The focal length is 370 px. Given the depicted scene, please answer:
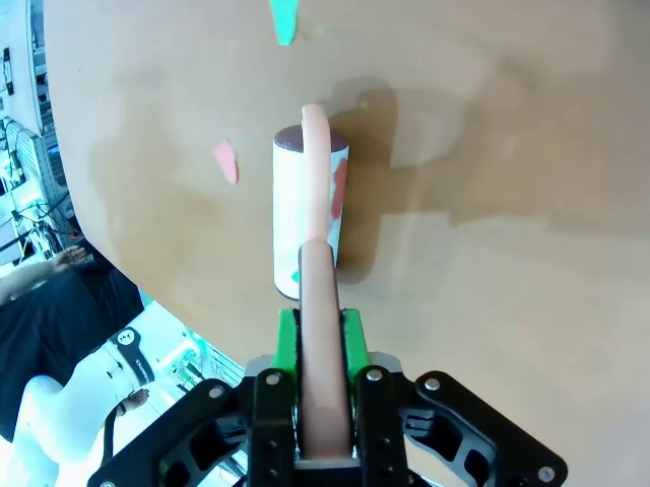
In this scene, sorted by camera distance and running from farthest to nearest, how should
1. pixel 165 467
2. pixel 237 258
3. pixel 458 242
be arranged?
pixel 237 258 → pixel 458 242 → pixel 165 467

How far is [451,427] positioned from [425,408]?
0.034 feet

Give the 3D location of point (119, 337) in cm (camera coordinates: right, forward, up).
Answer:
(-40.3, 62.6, -16.6)

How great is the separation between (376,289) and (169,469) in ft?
0.605

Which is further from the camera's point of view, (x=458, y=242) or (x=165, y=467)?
(x=458, y=242)

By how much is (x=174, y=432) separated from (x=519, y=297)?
180mm

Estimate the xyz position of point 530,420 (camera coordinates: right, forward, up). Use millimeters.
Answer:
(144, 211, -118)

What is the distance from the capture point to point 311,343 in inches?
5.29

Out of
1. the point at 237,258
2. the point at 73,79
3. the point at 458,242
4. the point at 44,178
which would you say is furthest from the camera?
the point at 44,178

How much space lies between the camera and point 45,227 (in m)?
1.370

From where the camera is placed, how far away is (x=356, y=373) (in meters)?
0.117

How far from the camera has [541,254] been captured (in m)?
0.166

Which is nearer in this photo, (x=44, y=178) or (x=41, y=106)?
(x=41, y=106)

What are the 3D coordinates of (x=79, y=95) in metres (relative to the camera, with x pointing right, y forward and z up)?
(-0.343, 0.397, 0.218)

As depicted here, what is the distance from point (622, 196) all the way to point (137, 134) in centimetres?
41.0

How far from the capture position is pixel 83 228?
61.4 centimetres

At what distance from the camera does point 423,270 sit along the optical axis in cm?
21.5

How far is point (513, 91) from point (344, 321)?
0.418 ft

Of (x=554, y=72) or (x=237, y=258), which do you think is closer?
(x=554, y=72)

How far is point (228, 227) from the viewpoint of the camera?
31.3 centimetres

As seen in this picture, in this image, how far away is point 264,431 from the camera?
0.089 metres

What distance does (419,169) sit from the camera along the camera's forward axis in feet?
0.618

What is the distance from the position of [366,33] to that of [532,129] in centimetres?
9.7
